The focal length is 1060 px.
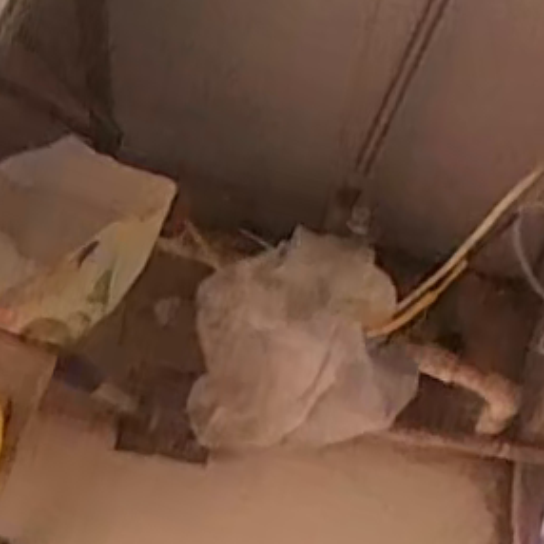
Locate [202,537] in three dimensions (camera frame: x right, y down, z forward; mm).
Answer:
(-89, 331, 1350)

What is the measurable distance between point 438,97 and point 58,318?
1.632ft

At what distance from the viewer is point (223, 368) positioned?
1330 mm

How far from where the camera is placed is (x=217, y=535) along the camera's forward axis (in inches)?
53.29

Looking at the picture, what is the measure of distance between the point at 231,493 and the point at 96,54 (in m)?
0.65

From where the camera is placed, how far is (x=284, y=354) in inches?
50.59

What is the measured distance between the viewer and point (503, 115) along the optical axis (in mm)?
1229

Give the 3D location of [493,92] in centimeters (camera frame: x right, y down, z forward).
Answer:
(24.8, -20.2, 119.0)

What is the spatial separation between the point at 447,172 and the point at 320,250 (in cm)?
19.6

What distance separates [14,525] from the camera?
132.4 cm

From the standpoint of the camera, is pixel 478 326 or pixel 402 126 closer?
pixel 402 126

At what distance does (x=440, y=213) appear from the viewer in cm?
139.3

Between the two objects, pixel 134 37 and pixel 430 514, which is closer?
pixel 134 37

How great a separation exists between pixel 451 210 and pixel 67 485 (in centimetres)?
60.8

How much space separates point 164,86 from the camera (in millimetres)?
1287

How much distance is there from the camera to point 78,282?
1162 millimetres

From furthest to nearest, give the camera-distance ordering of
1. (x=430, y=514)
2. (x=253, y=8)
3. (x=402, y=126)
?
(x=430, y=514) > (x=402, y=126) > (x=253, y=8)

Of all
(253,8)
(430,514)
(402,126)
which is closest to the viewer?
(253,8)

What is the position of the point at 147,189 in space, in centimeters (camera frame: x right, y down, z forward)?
(-12.7, -8.5, 106.9)

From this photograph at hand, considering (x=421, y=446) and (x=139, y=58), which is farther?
(x=421, y=446)

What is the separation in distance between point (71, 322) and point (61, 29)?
369 millimetres

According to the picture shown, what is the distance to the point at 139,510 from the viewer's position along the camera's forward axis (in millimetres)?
1363

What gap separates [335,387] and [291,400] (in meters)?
0.07
